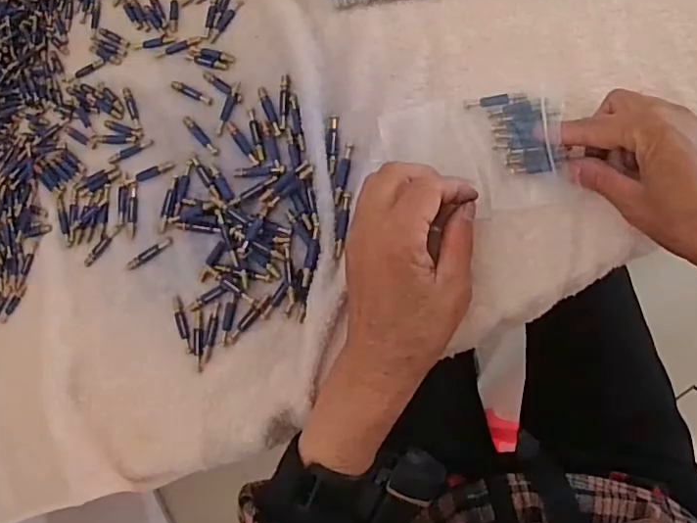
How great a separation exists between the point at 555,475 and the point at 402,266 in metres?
0.228

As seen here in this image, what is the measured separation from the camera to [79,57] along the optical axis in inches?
17.71

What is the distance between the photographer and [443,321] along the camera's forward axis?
1.046ft

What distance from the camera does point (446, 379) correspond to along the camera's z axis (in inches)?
25.17

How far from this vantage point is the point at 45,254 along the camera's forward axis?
429 millimetres

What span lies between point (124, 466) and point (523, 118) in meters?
0.362

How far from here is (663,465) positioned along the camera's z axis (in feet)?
1.782

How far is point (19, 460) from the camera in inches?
16.35

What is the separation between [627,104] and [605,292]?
1.090 feet

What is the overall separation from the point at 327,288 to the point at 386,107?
0.121 m

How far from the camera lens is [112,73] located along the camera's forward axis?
44.1 centimetres

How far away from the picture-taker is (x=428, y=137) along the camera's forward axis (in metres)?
0.369

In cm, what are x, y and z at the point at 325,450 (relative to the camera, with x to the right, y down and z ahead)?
(-1.5, 10.5, 32.7)

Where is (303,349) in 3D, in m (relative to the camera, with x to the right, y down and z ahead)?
(-0.028, 0.053, 0.363)

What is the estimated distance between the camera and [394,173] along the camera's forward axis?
33.5 cm

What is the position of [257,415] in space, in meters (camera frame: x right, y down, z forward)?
(-0.060, 0.098, 0.376)
